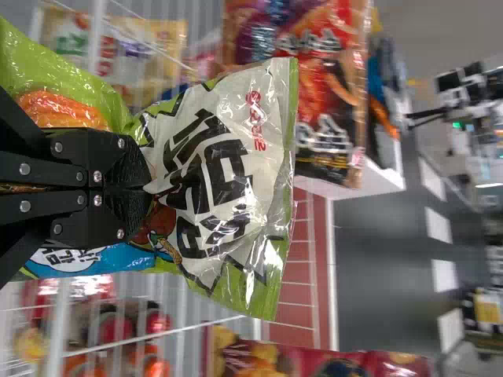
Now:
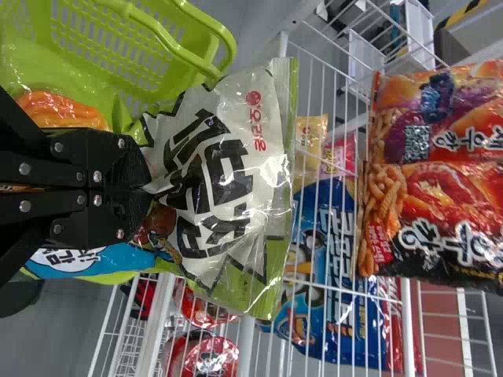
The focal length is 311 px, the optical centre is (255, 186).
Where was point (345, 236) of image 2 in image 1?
hidden
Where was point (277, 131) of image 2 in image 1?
moved
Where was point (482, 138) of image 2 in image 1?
[313, 40]
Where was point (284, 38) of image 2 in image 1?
out of view
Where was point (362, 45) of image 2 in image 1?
out of view
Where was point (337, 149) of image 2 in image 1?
[199, 61]
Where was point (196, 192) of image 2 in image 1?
moved
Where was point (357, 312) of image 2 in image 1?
hidden
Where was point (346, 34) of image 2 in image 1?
out of view
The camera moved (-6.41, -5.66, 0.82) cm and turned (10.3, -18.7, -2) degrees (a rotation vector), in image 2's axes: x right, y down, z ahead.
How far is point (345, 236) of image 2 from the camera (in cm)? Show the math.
In image 1: hidden, so can't triangulate
Depth ≈ 45.3 cm
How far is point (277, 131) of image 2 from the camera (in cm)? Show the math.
In image 1: it moved, so can't triangulate
Depth ≈ 17.8 cm
